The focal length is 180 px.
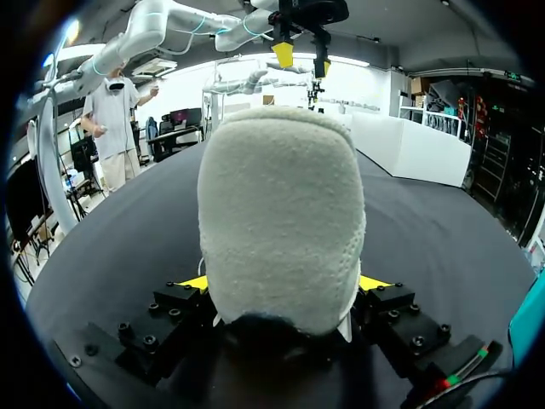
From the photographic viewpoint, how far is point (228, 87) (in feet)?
4.737

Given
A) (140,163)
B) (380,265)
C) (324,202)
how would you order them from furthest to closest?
(140,163) > (380,265) > (324,202)

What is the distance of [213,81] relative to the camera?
55.60 inches

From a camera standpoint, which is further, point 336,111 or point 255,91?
point 336,111

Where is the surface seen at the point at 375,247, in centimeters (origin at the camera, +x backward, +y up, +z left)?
(-16.9, -4.0, -9.6)

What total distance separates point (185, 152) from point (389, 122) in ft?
2.142

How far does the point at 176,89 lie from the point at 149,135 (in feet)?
8.539

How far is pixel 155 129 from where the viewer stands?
6.827ft

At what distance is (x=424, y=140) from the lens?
304mm

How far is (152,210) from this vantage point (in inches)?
8.69

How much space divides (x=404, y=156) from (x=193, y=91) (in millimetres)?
5124

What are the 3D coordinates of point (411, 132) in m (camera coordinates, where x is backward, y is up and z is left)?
(-0.300, 0.173, -0.283)

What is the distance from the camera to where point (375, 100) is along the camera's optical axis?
3.586m

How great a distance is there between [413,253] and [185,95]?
5376mm

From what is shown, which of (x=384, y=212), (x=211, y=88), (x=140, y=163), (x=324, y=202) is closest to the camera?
(x=324, y=202)

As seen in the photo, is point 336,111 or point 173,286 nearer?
point 173,286

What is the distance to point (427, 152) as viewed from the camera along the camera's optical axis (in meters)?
0.319

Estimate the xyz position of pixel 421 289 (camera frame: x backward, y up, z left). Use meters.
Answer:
(-0.116, -0.073, -0.125)

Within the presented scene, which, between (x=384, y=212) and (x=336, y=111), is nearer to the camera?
(x=384, y=212)

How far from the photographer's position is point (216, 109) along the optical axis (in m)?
1.714

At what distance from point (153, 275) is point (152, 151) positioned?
123.63 inches

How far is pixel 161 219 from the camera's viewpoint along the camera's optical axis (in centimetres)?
20.2

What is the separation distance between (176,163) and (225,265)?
1.662 feet
